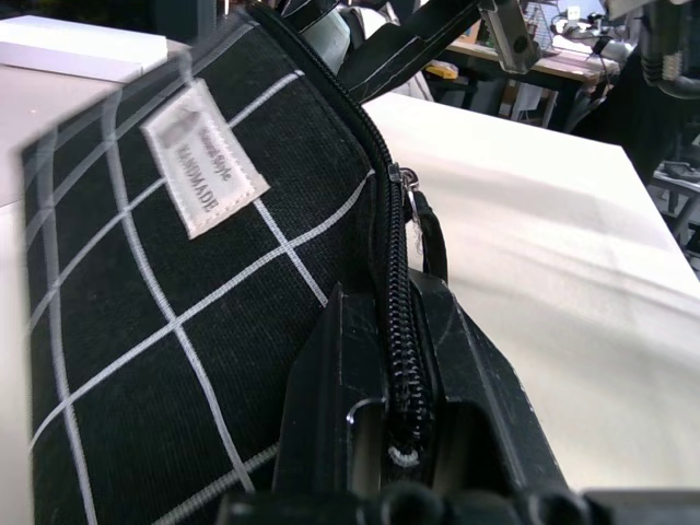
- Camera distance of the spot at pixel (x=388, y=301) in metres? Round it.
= 0.07
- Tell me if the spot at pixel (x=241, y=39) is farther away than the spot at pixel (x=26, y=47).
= no
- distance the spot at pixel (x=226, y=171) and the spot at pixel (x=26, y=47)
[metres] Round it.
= 0.50
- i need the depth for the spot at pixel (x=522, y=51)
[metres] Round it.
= 0.15
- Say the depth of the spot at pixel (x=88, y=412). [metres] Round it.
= 0.11
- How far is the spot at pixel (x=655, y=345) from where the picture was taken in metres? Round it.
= 0.23
